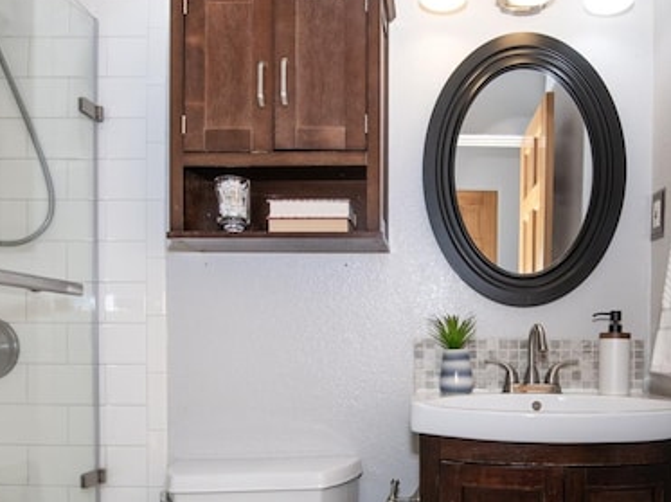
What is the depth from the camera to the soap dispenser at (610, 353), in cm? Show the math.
Edge pixels: (611, 309), (617, 396)
Real size across the line of sight ≈ 22.7 cm
Size in the image = √((617 − 611)² + (396 − 309)²) = 87 px
Focal length ≈ 720 px
Distance = focal length × real size ÷ size in the image = 720 × 22.7 ÷ 87 = 187.9 cm
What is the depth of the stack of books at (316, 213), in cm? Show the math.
Edge pixels: (266, 216), (355, 216)
Real size across the line of sight ≈ 22.0 cm
Size in the image = 355 − 266 = 89 px
Distance = focal length × real size ÷ size in the image = 720 × 22.0 ÷ 89 = 178.0 cm
